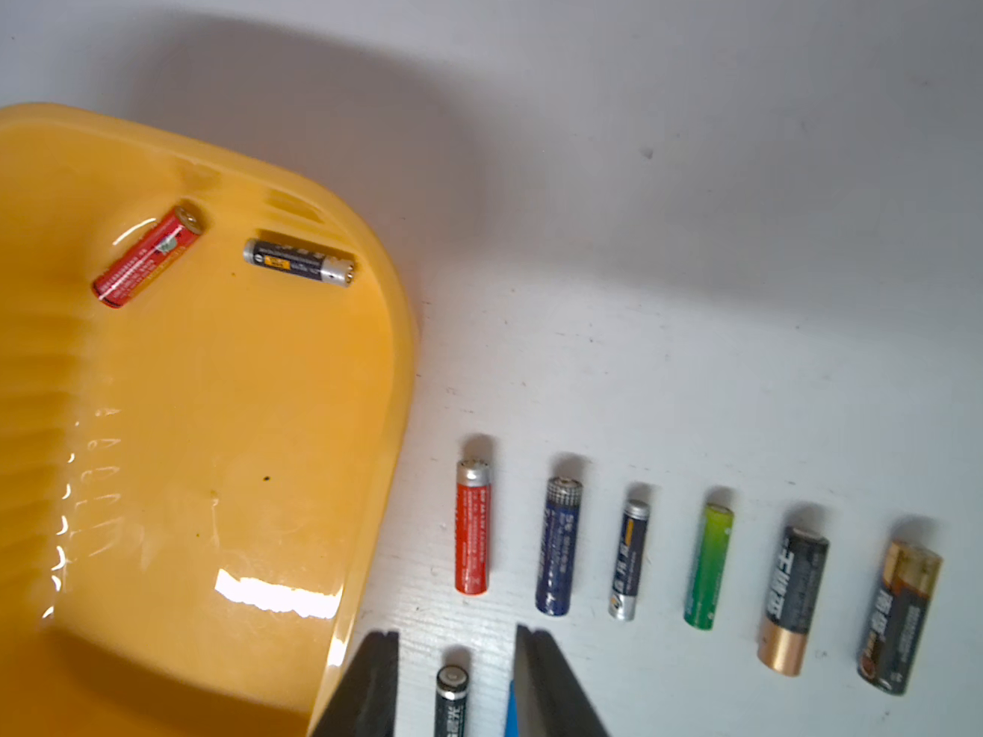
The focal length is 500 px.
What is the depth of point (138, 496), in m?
0.217
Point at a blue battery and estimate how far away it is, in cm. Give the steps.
Location: (566, 490)
Opposite edges: (550, 615), (565, 478)
Apparent span = √((565 − 550)² + (615 − 478)²) = 138 px
True span ≈ 4.9 cm
Depth = focal length × true span / apparent span = 500 × 4.9 / 138 = 17.8 cm
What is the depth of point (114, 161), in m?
0.172
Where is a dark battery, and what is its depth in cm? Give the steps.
Location: (910, 565)
Opposite edges: (878, 687), (917, 546)
Apparent span = √((917 − 878)² + (687 − 546)²) = 146 px
True span ≈ 4.9 cm
Depth = focal length × true span / apparent span = 500 × 4.9 / 146 = 16.8 cm
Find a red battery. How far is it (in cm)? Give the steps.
Location: (173, 235)
Opposite edges: (102, 301), (199, 210)
Apparent span = √((199 − 102)² + (301 − 210)²) = 133 px
True span ≈ 5.2 cm
Depth = focal length × true span / apparent span = 500 × 5.2 / 133 = 19.5 cm
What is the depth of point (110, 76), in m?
0.207
